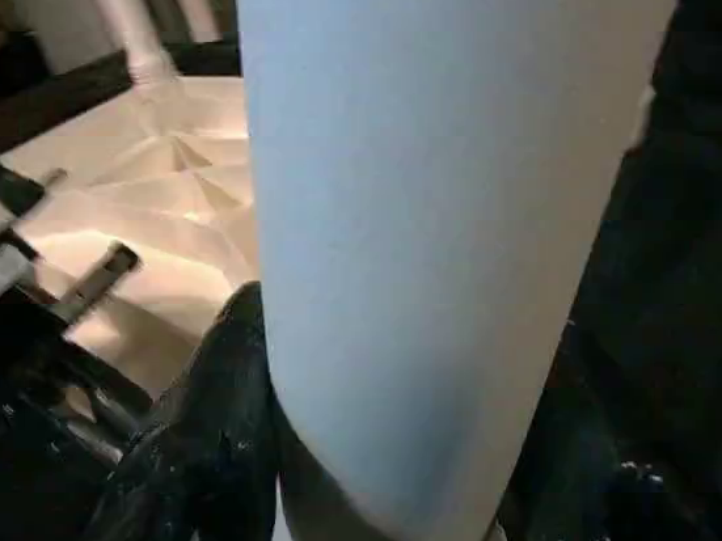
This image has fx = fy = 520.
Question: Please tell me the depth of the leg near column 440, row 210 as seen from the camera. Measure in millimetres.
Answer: roughly 48 mm

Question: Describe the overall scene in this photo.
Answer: A smooth white tapered piece fills the middle of the view, close to the camera, with dark gripper parts around its lower end. Behind it on the left is a pale panel with raised ridges and a white post rising near its far side. The right side of the scene is mostly black.

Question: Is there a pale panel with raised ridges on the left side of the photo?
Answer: Yes, there is.

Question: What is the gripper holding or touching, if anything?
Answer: The gripper is holding a smooth white tapered piece that looks like a leg.

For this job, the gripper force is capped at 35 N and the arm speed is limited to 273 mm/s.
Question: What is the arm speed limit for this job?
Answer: The arm speed limit is 273 mm/s.

